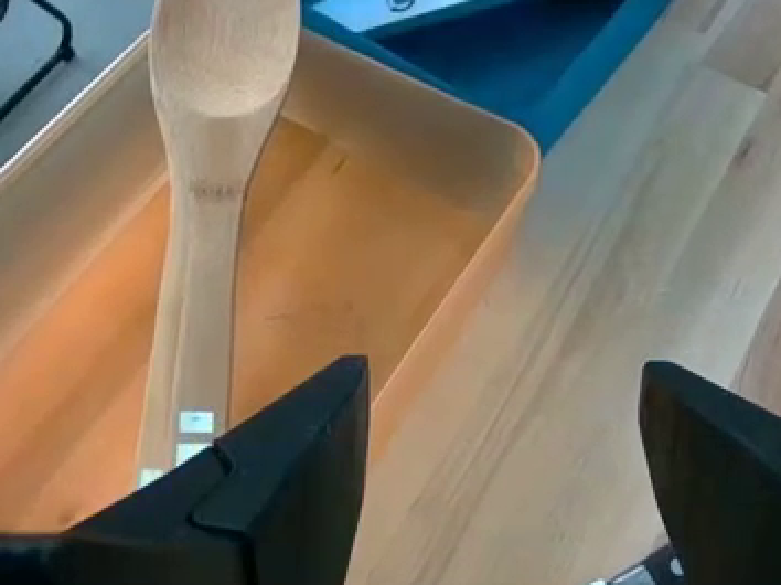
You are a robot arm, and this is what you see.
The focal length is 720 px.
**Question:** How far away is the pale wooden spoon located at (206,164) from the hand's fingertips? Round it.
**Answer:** 9 in.

